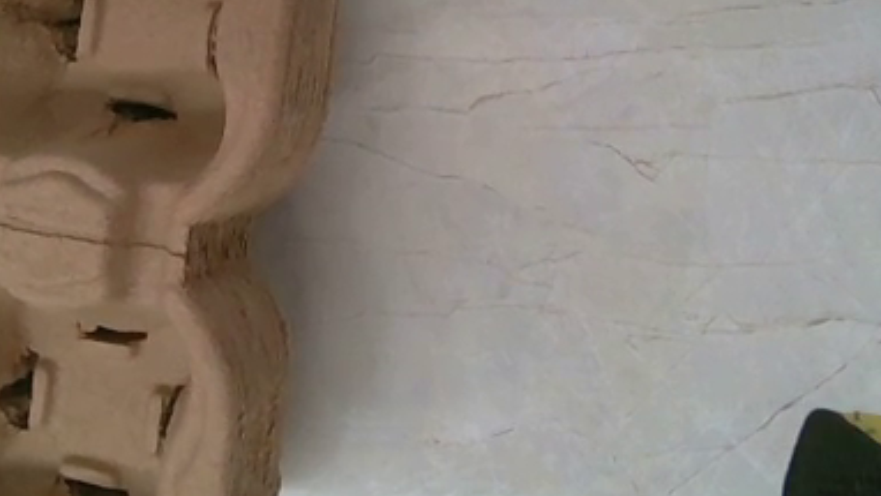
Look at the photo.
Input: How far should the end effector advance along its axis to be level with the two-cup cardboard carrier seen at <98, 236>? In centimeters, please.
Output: Around 11.1 centimeters.
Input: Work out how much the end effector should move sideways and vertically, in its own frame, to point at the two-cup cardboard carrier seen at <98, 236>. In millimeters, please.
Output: 56 millimeters to the left / 46 millimeters down.
